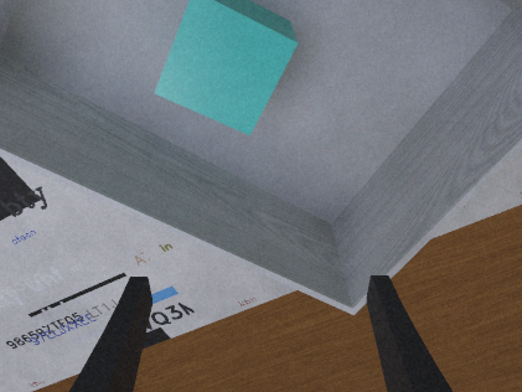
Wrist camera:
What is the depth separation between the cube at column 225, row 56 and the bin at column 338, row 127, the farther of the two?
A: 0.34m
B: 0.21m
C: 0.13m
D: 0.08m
D
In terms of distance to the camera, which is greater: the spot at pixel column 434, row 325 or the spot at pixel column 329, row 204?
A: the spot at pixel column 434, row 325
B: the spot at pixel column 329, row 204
A
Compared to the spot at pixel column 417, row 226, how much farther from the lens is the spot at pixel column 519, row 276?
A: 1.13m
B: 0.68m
A
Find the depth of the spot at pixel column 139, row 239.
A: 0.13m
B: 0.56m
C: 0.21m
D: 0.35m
D
